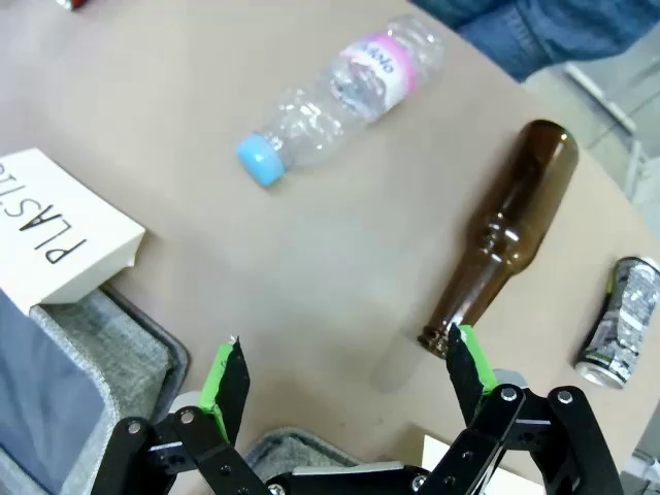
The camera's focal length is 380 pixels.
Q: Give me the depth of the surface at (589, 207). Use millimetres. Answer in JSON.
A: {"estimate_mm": 221}
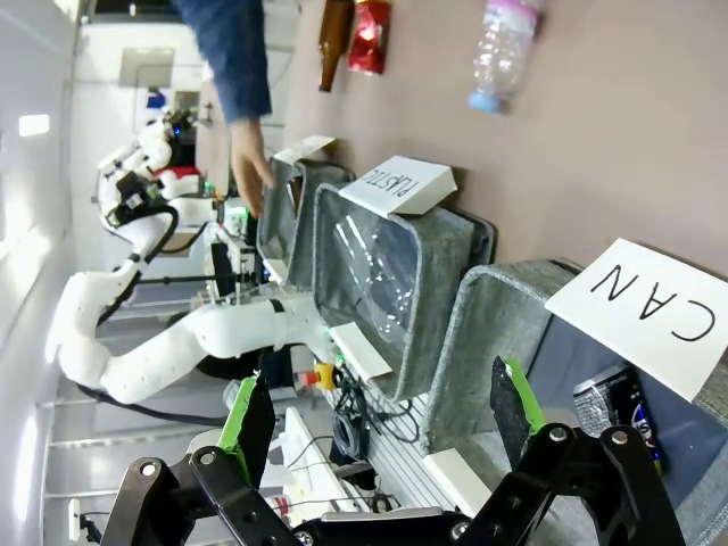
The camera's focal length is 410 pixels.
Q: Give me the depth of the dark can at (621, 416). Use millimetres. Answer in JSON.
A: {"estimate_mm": 268}
